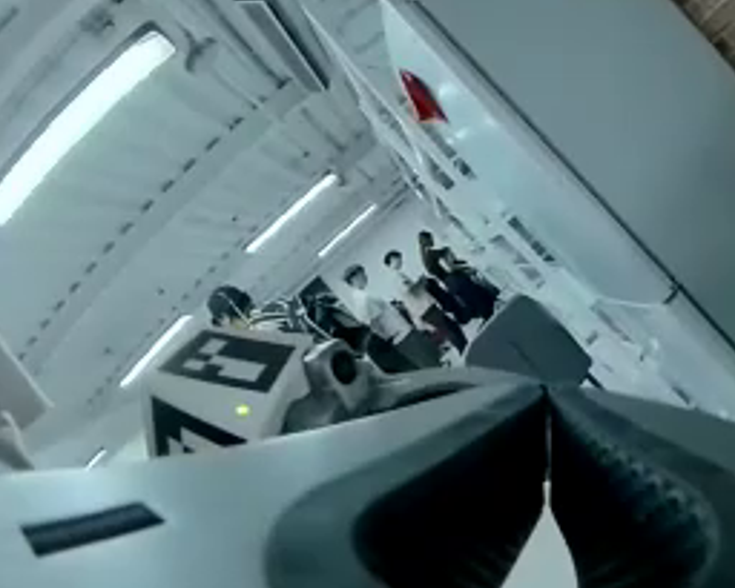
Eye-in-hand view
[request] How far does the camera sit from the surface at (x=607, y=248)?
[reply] 76.8 centimeters.
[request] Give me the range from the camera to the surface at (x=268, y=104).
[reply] 339.4 centimeters.
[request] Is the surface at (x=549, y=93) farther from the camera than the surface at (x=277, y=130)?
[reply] No.
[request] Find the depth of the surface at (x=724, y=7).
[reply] 59.3 centimeters.
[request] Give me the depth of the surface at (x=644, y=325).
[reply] 94.3 centimeters.
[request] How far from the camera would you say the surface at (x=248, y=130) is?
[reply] 345.5 centimeters.
